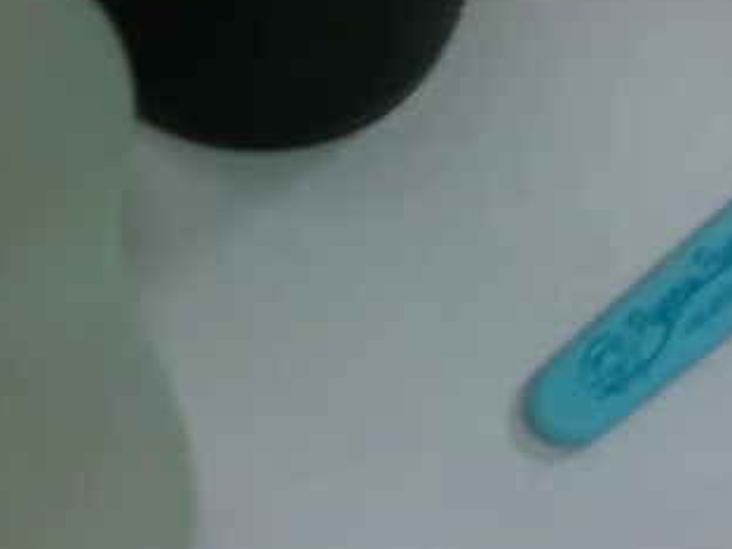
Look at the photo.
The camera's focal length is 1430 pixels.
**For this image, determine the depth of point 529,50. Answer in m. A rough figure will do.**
Somewhere near 0.27 m.

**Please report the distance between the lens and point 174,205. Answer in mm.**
251 mm.

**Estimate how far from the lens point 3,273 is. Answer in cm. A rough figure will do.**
Its depth is about 20 cm.

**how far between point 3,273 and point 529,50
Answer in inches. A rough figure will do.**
Around 5 in, point to point.

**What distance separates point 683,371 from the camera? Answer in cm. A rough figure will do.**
The camera is 25 cm from point 683,371.

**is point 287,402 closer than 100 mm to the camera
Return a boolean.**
false

